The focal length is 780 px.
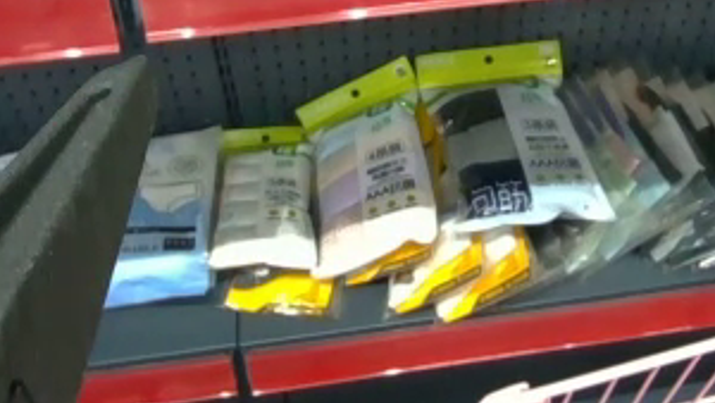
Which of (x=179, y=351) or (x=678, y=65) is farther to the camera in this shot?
(x=678, y=65)

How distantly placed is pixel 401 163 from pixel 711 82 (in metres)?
0.440

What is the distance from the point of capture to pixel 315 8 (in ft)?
1.379

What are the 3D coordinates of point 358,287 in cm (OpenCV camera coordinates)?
(0.2, 8.2, 77.6)

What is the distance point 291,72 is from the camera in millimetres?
861

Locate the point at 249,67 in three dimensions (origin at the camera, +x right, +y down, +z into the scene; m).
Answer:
(-0.117, -0.145, 0.846)

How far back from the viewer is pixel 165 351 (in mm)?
739

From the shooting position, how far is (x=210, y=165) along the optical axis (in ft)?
2.708

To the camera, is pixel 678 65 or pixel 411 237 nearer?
pixel 411 237

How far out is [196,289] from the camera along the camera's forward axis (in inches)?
29.84

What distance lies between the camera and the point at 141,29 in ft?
1.366

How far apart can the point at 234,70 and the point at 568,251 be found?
395 mm

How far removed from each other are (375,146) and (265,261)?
157mm

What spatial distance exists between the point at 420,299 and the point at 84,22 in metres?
0.431

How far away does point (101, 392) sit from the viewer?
0.738m

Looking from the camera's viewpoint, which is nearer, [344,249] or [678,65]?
[344,249]

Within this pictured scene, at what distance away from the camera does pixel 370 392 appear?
1.056 metres

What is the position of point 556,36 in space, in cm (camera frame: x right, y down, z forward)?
(22.9, -18.9, 88.2)

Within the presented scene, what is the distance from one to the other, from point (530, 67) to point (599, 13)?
10.6 cm

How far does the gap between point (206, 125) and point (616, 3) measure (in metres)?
0.484

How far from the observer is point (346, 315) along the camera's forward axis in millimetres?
757
